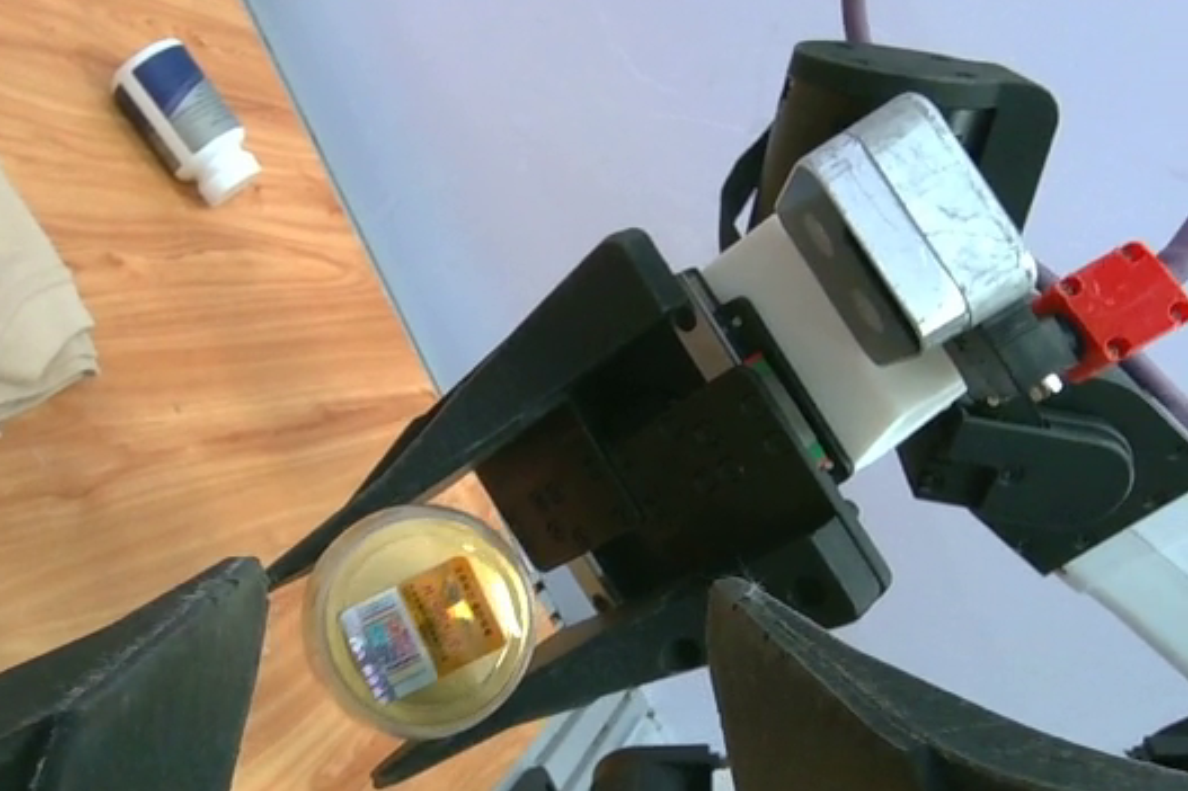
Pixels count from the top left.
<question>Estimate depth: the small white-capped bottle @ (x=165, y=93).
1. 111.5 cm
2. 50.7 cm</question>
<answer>2</answer>
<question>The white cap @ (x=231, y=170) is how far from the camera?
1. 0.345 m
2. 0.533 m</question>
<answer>2</answer>
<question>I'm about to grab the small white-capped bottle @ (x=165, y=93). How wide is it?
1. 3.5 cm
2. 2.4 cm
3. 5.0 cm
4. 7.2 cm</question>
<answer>3</answer>
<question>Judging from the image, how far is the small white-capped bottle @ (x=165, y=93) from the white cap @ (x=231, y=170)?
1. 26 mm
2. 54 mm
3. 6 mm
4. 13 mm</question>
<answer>2</answer>
